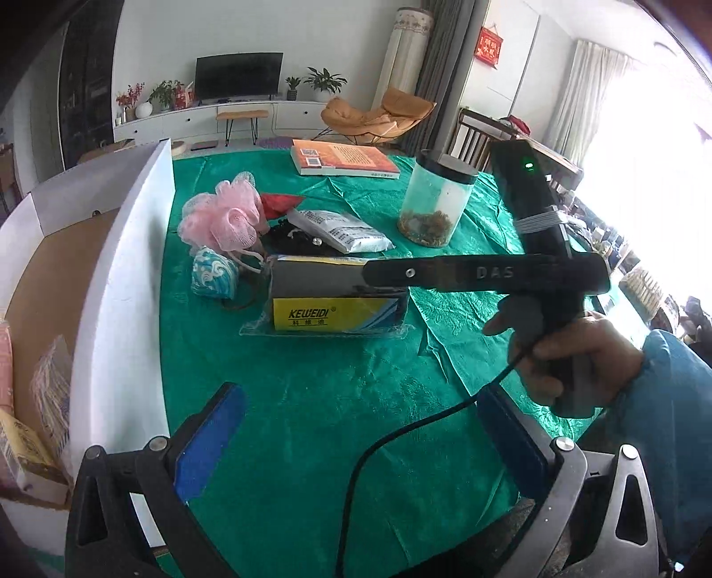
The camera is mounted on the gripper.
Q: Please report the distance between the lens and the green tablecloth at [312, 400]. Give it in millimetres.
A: Roughly 191 mm from the viewpoint.
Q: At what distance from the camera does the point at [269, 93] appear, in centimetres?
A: Looks like 203.6 cm.
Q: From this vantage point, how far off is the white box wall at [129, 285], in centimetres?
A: It's about 13.7 cm away.
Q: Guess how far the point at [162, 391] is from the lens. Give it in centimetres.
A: Around 16.3 cm.
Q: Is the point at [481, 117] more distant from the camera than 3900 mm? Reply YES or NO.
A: NO
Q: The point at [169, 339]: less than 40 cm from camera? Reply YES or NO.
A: YES
